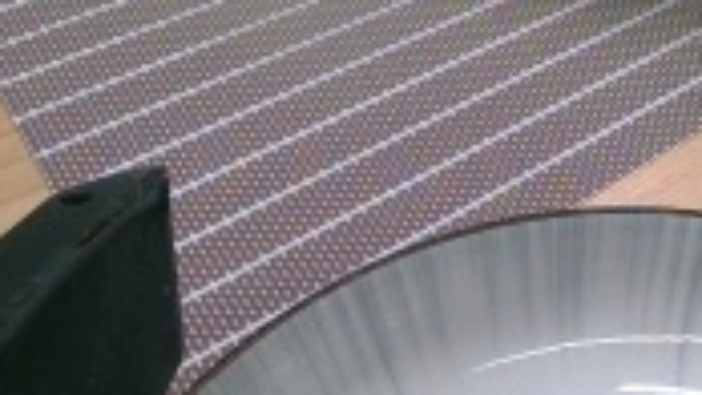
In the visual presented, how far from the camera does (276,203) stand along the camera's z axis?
0.195 meters

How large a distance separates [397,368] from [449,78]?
0.310 ft

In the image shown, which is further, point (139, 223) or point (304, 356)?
point (304, 356)

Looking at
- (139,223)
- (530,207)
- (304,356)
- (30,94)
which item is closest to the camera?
(139,223)

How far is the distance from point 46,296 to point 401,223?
123mm

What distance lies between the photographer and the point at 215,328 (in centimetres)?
17.7

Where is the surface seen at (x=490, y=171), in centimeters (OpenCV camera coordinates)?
(3.2, -0.6, 19.9)

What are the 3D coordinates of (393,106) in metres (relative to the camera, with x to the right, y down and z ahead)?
(0.011, -0.022, 0.211)

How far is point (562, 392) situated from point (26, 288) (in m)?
0.104

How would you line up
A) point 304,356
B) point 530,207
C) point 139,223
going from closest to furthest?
point 139,223
point 304,356
point 530,207

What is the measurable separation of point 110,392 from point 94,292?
0.010 m

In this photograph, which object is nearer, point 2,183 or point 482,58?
point 2,183

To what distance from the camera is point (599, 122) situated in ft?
0.680

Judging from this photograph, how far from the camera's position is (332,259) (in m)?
0.186

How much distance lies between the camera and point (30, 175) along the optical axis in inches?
7.88

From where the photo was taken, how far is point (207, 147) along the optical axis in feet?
0.669

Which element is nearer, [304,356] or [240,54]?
[304,356]

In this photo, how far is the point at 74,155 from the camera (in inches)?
8.00

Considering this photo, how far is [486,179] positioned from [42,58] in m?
0.112

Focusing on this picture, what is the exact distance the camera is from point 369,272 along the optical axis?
137 mm

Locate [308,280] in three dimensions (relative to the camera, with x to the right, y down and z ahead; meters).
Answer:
(-0.008, 0.017, 0.183)

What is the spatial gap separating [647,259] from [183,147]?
0.354ft

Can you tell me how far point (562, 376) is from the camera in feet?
0.496
